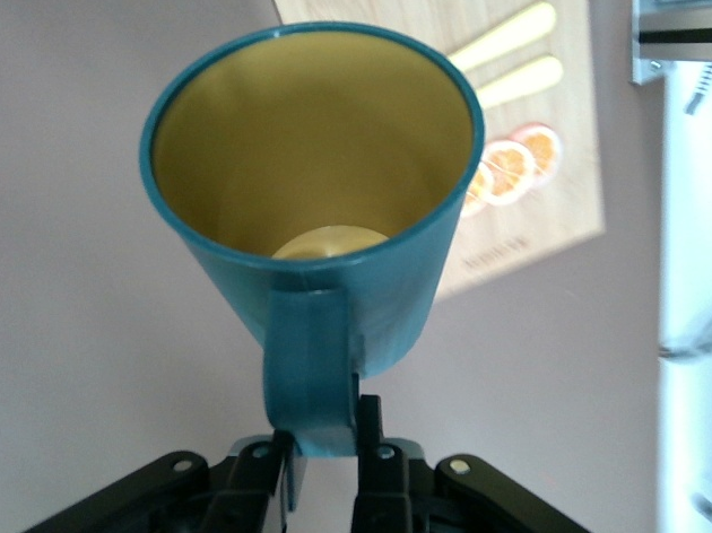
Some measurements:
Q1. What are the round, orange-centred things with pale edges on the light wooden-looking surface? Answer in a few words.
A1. Citrus fruit slices

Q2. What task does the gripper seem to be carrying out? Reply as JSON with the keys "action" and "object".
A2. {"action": "holding by the handle", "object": "mug"}

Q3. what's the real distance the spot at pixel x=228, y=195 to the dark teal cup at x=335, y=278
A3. 68 millimeters.

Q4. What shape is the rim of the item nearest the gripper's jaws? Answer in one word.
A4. Round

